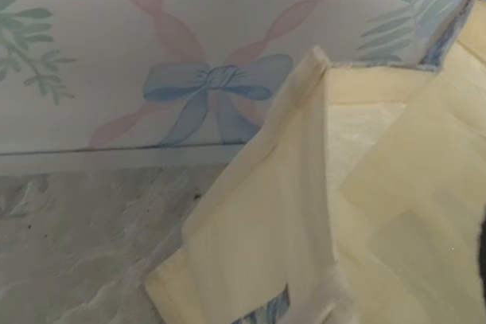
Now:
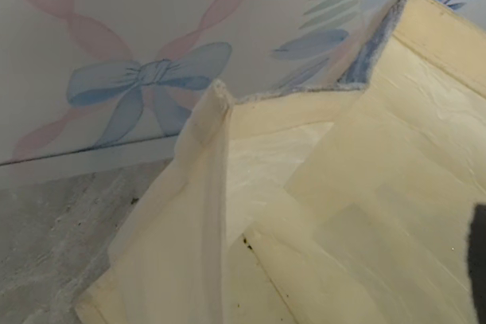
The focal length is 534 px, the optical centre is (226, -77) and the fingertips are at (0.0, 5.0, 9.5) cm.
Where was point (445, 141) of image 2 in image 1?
out of view
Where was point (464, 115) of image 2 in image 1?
out of view
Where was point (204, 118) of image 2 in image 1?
[301, 79]
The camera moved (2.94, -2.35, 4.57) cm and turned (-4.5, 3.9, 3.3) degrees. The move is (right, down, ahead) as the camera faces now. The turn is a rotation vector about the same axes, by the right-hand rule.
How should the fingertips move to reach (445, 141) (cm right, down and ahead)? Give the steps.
In image 1: out of view, so can't triangulate
Estimated depth ≈ 30.1 cm
Right of the camera ≈ 12.3 cm
Down from the camera ≈ 11.5 cm
From the fingertips = (right, down, depth) − fingertips = (12.3, 11.5, 30.1) − (0.0, 5.0, 9.5) = (12.3, 6.5, 20.6) cm
If I closed now, would that point be between the fingertips? no
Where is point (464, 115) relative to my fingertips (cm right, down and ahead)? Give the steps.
In image 1: out of view, so can't triangulate
Estimated depth ≈ 29.4 cm
Right of the camera ≈ 13.1 cm
Down from the camera ≈ 9.9 cm
From the fingertips = (right, down, depth) − fingertips = (13.1, 9.9, 29.4) − (0.0, 5.0, 9.5) = (13.1, 4.9, 19.9) cm
If I closed now, would that point be between the fingertips? no
